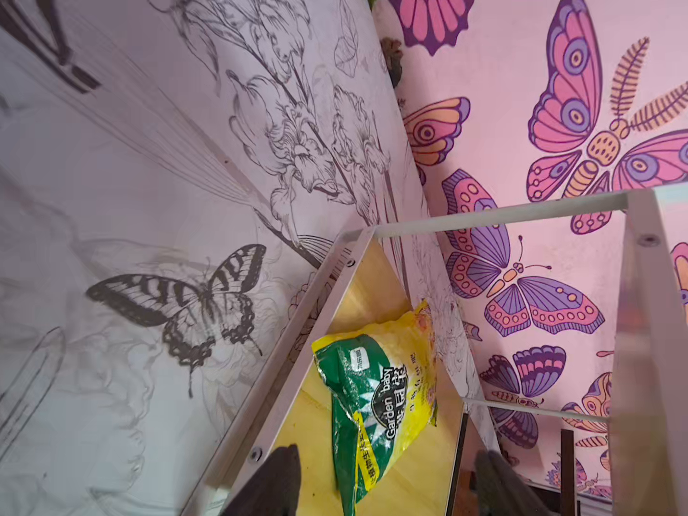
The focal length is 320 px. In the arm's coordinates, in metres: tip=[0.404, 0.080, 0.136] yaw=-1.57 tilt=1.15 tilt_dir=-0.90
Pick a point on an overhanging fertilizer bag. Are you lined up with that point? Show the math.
Overhanging fertilizer bag: at (377, 367)
Spot straight below the gripper: (169, 414)
Error right in the picture ≈ 0.094 m
Error up in the picture ≈ 0.014 m
Picture right, in the arm's axes = (cos(yaw), sin(yaw)) = (cos(-1.57), sin(-1.57)) = (0.001, -1.000)
Picture up, in the arm's axes = (-sin(yaw), cos(yaw)) = (1.000, 0.001)
Move = error right × picture right + error up × picture up = 0.094 × (0.001, -1.000) + 0.014 × (1.000, 0.001) = (0.014, -0.094) m
Goal = tip + move = (0.404, 0.080) + (0.014, -0.094) = (0.418, -0.014) m
Length of the move = √(0.014² + (-0.094)²) = 0.095 m
Lined up (within 0.02 m)? 0.095 ≥ 0.02, so no
